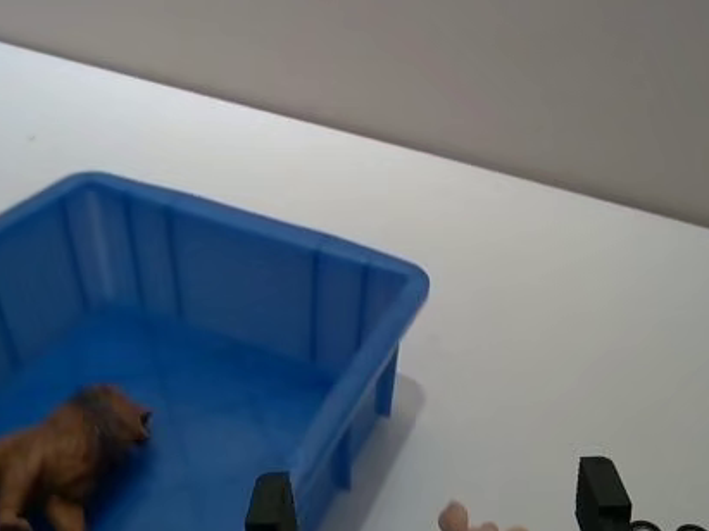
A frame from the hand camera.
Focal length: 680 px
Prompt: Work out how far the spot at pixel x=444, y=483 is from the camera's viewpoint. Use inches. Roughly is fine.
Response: ~11 inches

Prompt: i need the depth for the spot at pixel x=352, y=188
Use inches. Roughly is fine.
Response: ~20 inches

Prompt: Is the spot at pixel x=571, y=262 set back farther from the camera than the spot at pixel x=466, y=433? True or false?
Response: true

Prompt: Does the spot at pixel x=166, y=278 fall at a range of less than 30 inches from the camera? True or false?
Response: true

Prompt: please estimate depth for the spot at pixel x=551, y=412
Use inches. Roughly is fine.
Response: ~13 inches

